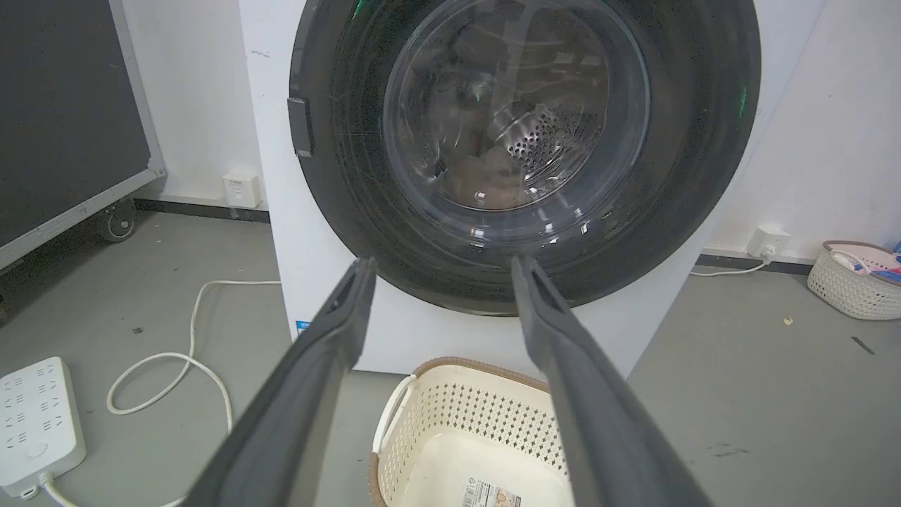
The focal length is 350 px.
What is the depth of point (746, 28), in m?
0.297
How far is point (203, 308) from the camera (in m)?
0.777
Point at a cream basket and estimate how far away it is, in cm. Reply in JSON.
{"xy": [467, 448], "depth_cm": 56.4}
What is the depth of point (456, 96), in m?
0.427
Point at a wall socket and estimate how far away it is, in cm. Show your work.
Location: (771, 238)
Edges: (752, 235), (782, 250)
Size in pixels = sqrt((782 - 752)^2 + (250 - 235)^2) = 34 px
Physical size ≈ 10.8 cm
Depth = focal length * physical size / size in pixels = 350 * 10.8 / 34 = 111.2 cm
